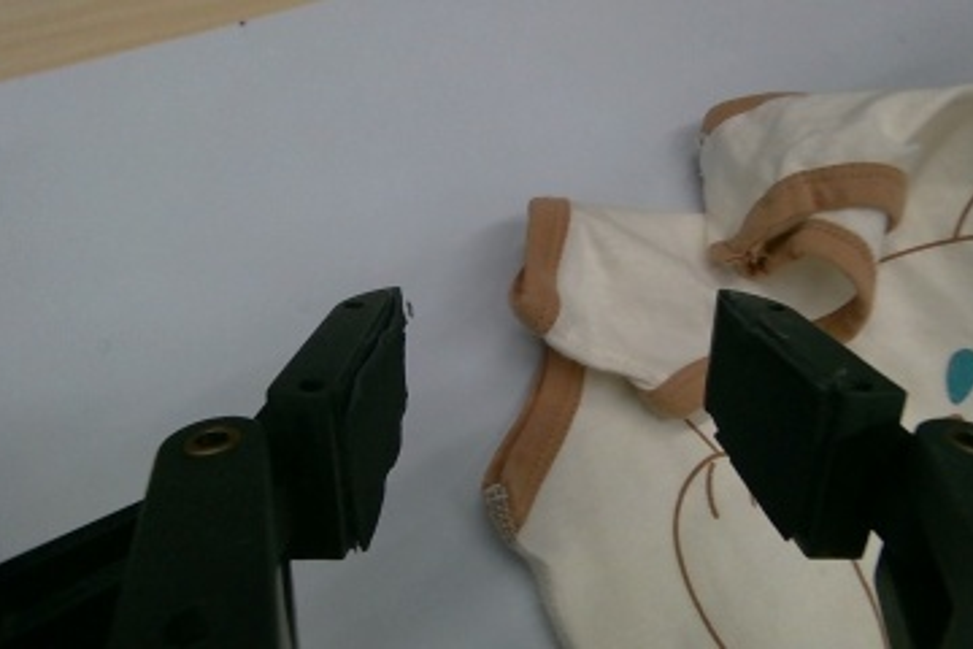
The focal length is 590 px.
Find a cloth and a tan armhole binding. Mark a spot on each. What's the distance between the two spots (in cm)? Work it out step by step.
Cloth: pixel (882, 220), depth ≈ 16.6 cm
Tan armhole binding: pixel (533, 442), depth ≈ 16.1 cm
Offset across the image ≈ 11.8 cm
Depth offset = 16.6 − 16.1 = 0.5 cm
Total distance = √(offset across the image² + depth offset²) = √(11.8² + 0.5²) = 11.8 cm
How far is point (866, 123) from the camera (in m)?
0.168
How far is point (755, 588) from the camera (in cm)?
15.5
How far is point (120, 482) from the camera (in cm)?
14.5
